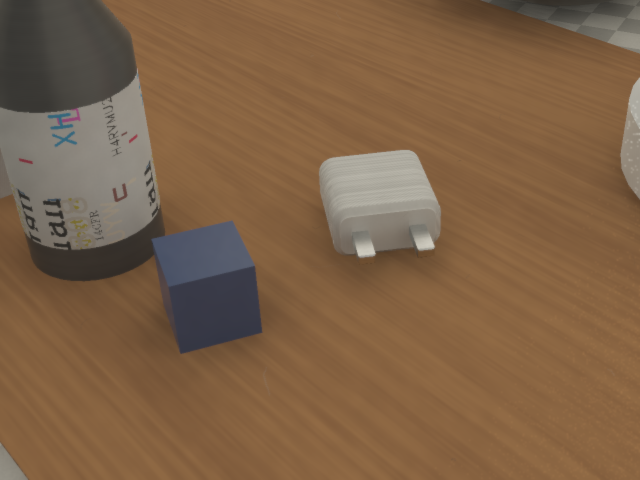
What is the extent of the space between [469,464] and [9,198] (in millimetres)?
240

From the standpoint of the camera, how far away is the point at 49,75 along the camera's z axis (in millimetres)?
308

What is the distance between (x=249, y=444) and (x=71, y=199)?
0.114 m

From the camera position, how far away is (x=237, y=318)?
0.319 m

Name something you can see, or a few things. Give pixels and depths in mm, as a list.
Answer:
- block (207,286): 308 mm

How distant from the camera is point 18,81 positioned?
309 millimetres

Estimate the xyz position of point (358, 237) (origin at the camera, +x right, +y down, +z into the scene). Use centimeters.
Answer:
(1.4, -0.1, 34.8)

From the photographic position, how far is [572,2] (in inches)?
21.13

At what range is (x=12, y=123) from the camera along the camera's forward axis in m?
0.321

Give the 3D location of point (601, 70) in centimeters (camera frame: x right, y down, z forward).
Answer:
(14.6, -8.8, 48.4)

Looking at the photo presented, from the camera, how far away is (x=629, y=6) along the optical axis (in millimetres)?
557

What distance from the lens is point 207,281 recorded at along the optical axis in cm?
30.7

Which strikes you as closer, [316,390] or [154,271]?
[316,390]

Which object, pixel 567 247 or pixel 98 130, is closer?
pixel 98 130

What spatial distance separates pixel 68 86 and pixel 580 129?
239mm

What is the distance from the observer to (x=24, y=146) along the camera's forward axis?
324 millimetres

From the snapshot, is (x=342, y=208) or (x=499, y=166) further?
(x=499, y=166)

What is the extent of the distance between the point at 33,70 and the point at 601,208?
0.740 ft
